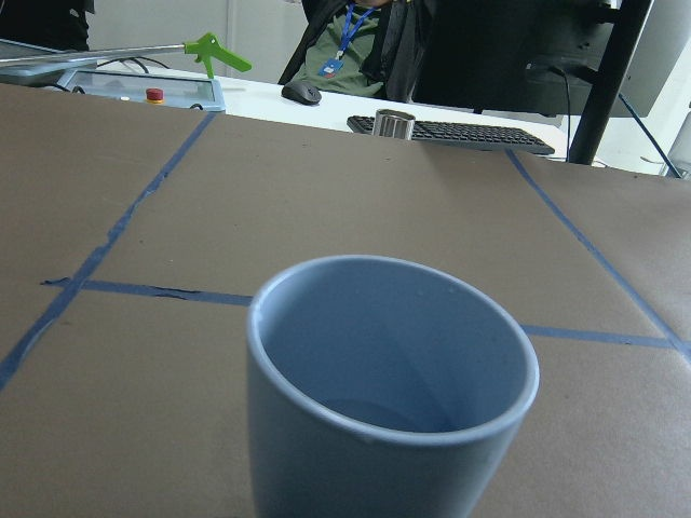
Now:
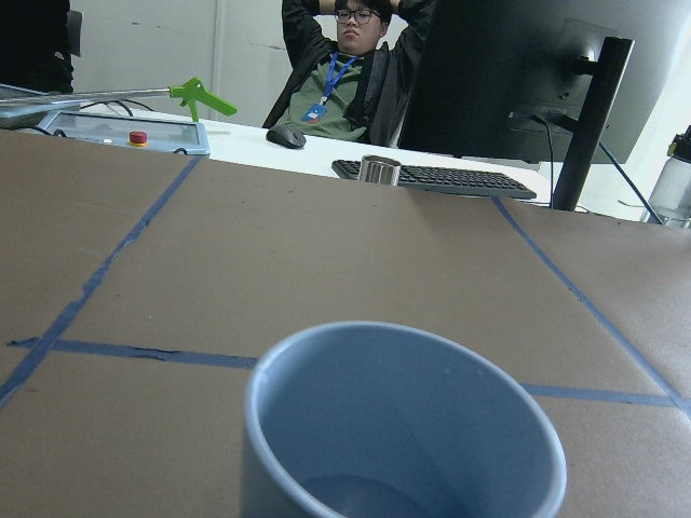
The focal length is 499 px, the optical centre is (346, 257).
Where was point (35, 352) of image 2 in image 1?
[67, 290]
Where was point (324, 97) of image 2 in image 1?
[340, 51]
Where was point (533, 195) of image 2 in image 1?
[552, 151]
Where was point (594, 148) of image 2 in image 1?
[613, 100]
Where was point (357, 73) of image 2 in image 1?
[374, 26]
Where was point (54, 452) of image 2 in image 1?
[89, 376]
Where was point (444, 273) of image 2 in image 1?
[454, 223]
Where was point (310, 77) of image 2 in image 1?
[326, 30]
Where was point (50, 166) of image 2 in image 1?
[71, 121]
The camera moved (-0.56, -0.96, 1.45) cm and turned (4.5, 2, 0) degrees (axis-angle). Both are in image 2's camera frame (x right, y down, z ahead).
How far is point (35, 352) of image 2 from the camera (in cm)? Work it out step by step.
Match in image 1: (67, 290)
Lens distortion: small
Without the rotation = (67, 290) rotated by (-4.5, -2, 0) degrees = (41, 331)
Shift in y = 331 - 352 = -21 px
Pixels from centre = 331 - 257 = 74 px
Depth = (focal length * move down - pixels from centre * move ahead) / shift = (499 * (-0.96) - 74 * 1.45) / (-21) = (-479.04 - 107.3) / (-21) = -586.34 / (-21) = 27.9 cm
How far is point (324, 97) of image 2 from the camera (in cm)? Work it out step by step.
Match in image 1: (340, 51)
Lens distortion: small
Without the rotation = (340, 51) rotated by (-4.5, -2, 0) degrees = (323, 95)
Shift in y = 95 - 97 = -2 px, too small to triangulate
Depth: about 166.2 cm
